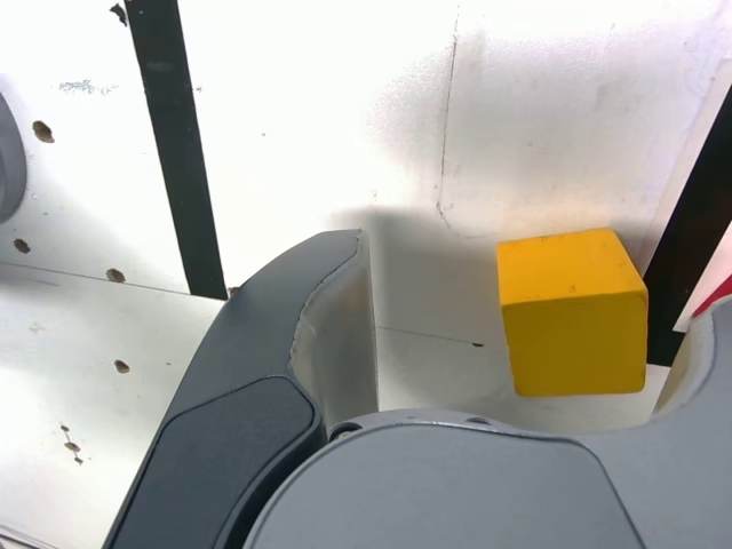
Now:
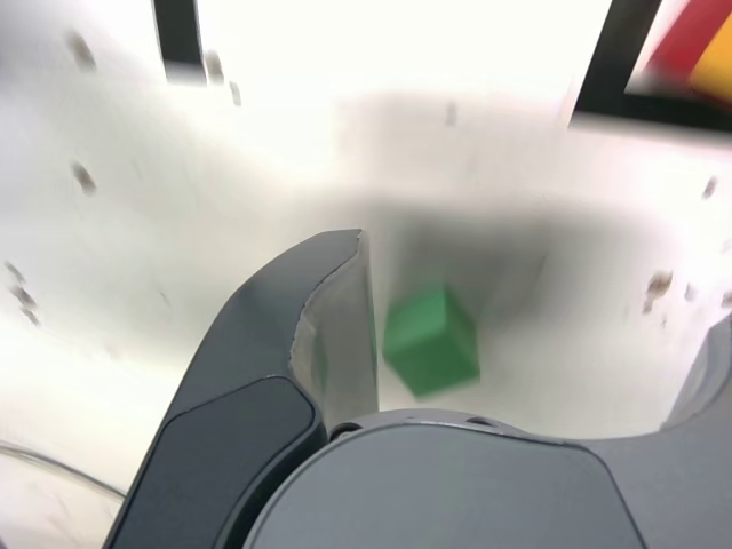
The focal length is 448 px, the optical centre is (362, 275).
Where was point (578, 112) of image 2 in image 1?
hidden
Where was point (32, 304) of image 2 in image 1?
[78, 450]
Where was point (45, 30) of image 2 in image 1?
[81, 255]
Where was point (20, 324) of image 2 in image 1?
[65, 462]
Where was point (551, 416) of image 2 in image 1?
out of view
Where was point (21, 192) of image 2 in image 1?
[63, 368]
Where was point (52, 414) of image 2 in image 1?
[96, 531]
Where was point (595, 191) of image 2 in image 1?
[635, 416]
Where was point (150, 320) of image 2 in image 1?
hidden
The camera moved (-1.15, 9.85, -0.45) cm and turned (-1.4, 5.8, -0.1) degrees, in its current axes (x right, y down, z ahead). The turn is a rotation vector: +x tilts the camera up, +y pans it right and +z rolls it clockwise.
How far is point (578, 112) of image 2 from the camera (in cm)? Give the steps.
In image 1: hidden, so can't triangulate
Depth by eye ≈ 19.6 cm
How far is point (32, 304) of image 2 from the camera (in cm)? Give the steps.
In image 1: (78, 450)
Lens distortion: small
With the camera's turn undone = (78, 450) rotated by (1.4, -5.8, 0.1) degrees = (13, 449)
Shift in y = 449 - 304 = 145 px
Pixels from centre = 449 - 275 = 174 px
Depth = (focal length × move down - pixels from centre × move ahead) / shift = (448 × 9.85 - 174 × (-0.45)) / 145 = (4412.8 - (-78.3)) / 145 = 4491.1 / 145 = 31.0 cm
